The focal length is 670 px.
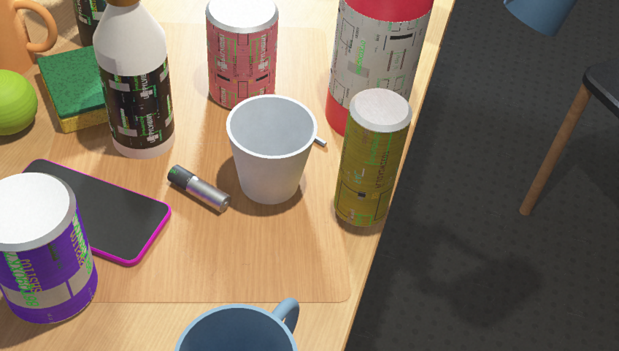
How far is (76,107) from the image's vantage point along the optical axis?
67.4 centimetres

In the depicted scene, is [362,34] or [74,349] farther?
[362,34]

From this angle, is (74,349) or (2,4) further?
(2,4)

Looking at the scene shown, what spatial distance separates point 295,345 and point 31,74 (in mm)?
481

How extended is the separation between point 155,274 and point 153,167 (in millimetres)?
126

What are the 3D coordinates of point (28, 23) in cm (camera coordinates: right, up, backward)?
(-33.9, 18.2, -80.2)

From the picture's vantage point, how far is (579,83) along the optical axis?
210.0 centimetres

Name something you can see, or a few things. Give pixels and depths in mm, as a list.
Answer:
- cup (271, 137): 661 mm
- sponge (74, 88): 693 mm
- can (241, 49): 663 mm
- battery (199, 188): 630 mm

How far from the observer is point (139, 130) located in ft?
2.102

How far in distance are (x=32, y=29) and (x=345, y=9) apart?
40.7 cm

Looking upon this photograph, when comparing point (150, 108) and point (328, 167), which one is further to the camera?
point (328, 167)

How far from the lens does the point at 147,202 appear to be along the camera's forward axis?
2.052 ft

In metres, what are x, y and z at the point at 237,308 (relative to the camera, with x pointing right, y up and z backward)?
(-0.050, -0.092, -0.460)

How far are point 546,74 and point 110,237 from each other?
5.977 feet

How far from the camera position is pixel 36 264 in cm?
48.1

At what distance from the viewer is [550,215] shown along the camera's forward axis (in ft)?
5.673

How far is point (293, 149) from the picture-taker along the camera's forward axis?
65.8 cm

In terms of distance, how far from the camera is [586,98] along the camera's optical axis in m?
1.421
